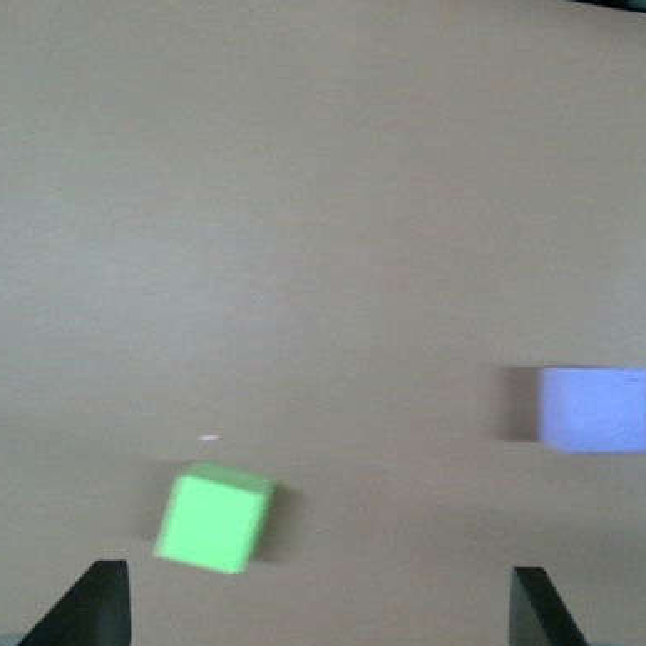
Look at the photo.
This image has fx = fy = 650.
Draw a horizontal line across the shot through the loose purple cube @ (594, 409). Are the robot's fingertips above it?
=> no
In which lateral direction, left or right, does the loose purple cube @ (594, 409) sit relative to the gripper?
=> right
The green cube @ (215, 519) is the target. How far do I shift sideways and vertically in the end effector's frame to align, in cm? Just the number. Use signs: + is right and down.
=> -9, 8
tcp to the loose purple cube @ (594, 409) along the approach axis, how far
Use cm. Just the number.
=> 30
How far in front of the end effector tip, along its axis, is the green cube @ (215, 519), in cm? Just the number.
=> 29
